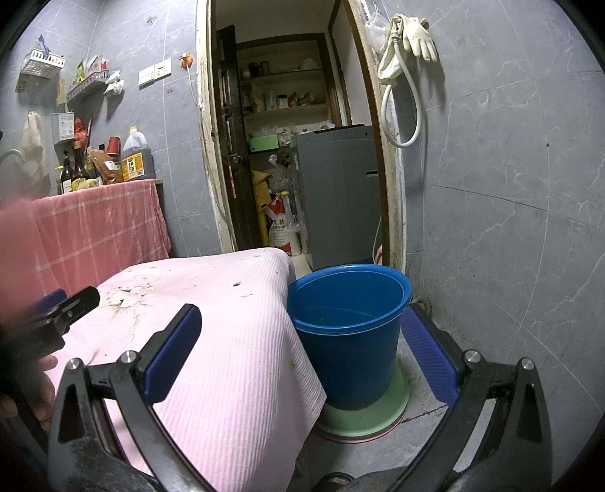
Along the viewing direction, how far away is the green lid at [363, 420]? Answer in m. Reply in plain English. The depth is 0.426 metres.
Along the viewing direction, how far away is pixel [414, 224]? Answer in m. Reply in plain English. The depth is 0.905 metres.
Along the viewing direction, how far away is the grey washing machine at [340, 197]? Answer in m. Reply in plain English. The depth is 1.249 metres.
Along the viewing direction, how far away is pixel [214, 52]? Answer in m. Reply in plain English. The depth is 0.763 metres.
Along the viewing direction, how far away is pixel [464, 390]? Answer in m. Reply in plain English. The depth is 0.047 metres.
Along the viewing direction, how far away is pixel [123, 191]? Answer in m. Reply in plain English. The depth is 0.562 metres.
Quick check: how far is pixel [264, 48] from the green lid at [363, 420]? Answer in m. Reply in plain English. About 2.708 metres apart.
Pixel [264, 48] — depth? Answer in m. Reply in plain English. Looks like 1.695 metres.
